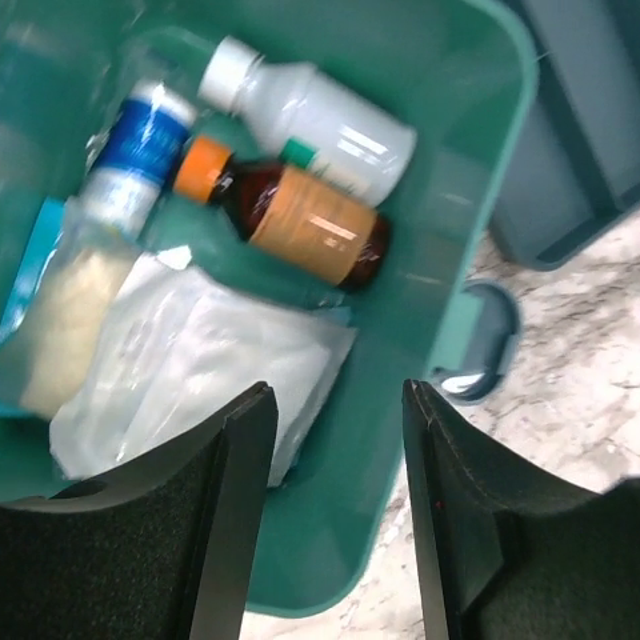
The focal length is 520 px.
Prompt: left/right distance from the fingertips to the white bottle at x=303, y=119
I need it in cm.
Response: Something like 1.9 centimeters to the left.

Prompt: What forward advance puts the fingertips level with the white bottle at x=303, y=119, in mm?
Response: I'd say 141 millimeters.

